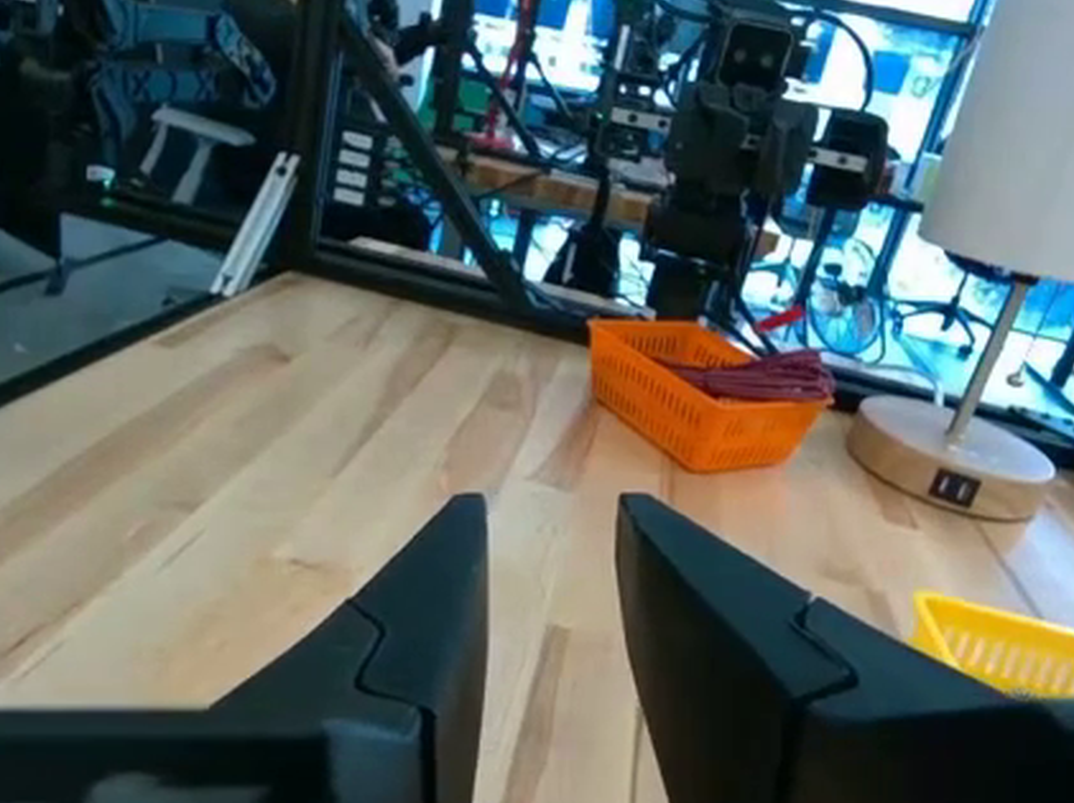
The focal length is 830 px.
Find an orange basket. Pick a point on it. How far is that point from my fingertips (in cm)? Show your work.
Where the fingertips would meet: pixel (571, 544), depth: about 10.9 cm
Orange basket: pixel (713, 432), depth: about 53.3 cm
Ahead = object depth - fingertip depth = 53.3 - 10.9 = 42.4 cm
Right of the fingertips: about 13.2 cm
Down from the fingertips: about 0.0 cm
Distance = sqrt(ahead^2 + right^2 + down^2) = sqrt(42.4^2 + 13.2^2 + 0.0^2) = 44.4 cm
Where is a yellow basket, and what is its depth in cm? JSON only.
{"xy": [1037, 658], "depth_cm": 34.1}
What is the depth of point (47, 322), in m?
0.625
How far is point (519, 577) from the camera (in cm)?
40.5
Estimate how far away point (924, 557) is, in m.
0.507
